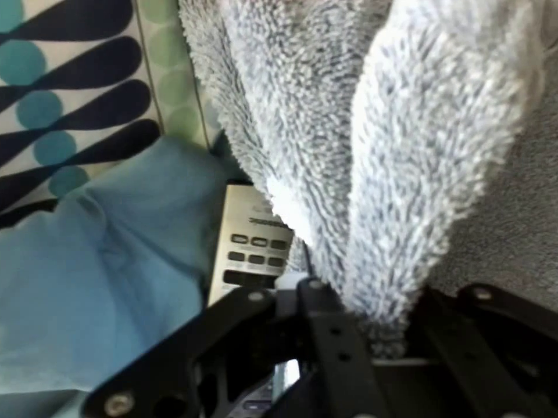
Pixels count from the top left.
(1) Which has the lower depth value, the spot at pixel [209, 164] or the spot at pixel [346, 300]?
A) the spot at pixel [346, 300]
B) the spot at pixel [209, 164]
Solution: A)
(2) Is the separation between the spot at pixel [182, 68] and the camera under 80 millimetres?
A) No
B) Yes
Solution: A)
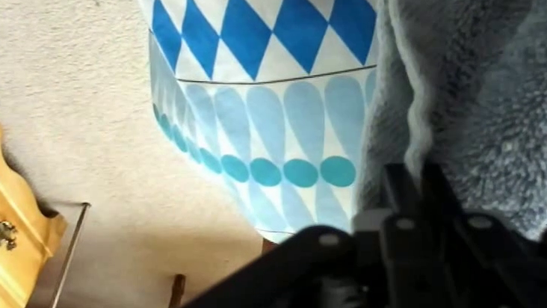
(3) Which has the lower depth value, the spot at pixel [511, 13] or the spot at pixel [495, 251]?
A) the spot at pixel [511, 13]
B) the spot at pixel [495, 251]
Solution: B)
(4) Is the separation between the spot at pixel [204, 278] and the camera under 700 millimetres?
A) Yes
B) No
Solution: B)
